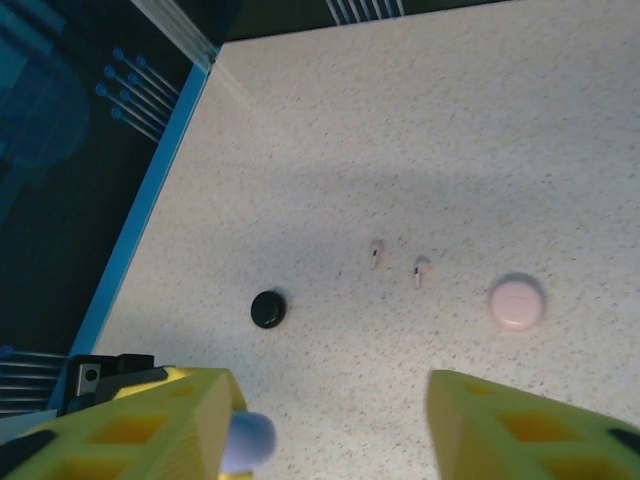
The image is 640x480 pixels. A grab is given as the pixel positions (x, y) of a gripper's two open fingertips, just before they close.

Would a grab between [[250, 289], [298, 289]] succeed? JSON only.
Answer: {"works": false, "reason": "slips"}

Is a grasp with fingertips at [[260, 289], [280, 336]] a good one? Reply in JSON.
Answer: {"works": true}

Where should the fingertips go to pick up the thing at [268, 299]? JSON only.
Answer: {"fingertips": [[261, 336], [280, 286]]}

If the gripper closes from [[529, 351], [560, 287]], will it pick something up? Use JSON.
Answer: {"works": false, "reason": "slips"}

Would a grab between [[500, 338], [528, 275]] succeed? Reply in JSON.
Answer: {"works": true}

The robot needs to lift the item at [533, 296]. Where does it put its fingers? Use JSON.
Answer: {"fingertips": [[480, 307], [556, 307]]}

